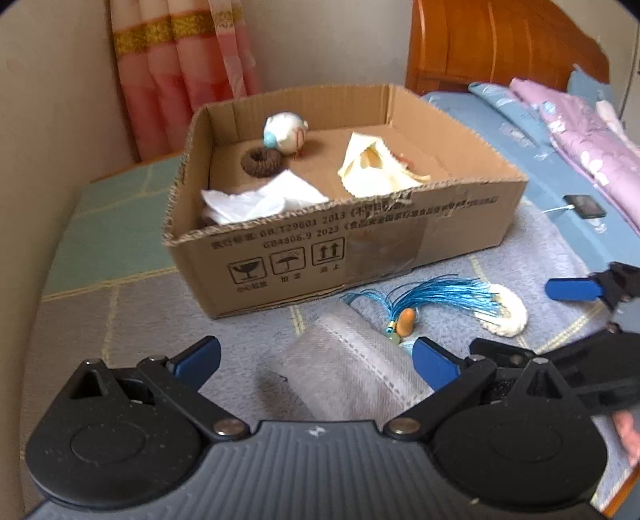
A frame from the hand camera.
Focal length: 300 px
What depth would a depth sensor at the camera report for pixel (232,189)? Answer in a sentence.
Along the camera's viewing axis, pixel (232,189) is 27 centimeters out.
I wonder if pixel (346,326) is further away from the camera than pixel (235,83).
No.
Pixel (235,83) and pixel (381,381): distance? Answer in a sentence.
The 3D distance between pixel (235,83) and pixel (381,381) comes to 71 centimeters.
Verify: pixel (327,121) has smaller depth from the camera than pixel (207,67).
Yes.
